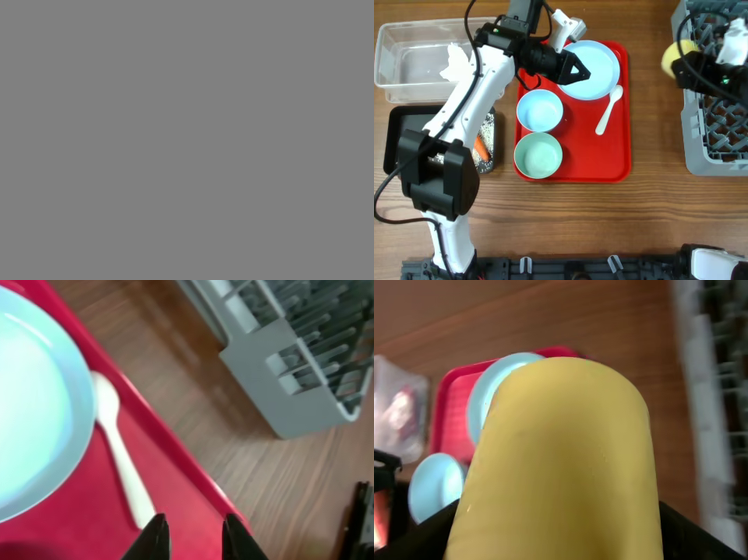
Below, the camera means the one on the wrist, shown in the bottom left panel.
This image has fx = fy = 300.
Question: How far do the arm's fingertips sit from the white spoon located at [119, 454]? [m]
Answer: 0.196m in a straight line.

